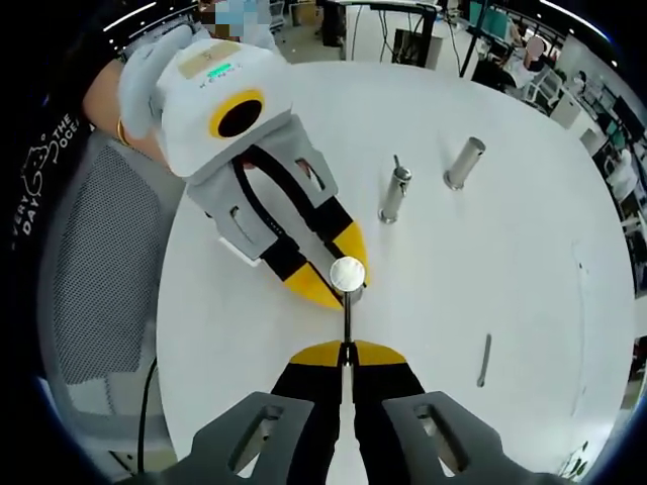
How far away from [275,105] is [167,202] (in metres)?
0.272

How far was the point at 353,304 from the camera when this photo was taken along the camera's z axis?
16.5 cm

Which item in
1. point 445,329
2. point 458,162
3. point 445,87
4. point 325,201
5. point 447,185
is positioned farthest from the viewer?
point 445,87

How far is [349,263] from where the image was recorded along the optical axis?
0.115 m

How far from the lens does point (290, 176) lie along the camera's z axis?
126mm

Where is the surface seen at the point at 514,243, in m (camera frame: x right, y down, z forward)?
(0.204, -0.005, 0.184)

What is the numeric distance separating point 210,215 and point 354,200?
13.4 cm

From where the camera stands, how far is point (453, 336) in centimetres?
15.6

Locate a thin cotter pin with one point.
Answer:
[348,317]

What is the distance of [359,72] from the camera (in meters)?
0.313

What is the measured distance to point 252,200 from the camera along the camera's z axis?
0.395ft

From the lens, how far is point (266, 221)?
0.403ft

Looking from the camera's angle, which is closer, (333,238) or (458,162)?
(333,238)

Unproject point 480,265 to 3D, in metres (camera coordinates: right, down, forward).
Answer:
(0.143, 0.018, 0.178)

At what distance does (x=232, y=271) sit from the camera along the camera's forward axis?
0.599 feet

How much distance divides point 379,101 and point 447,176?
166 mm

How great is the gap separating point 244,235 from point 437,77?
50.2 cm
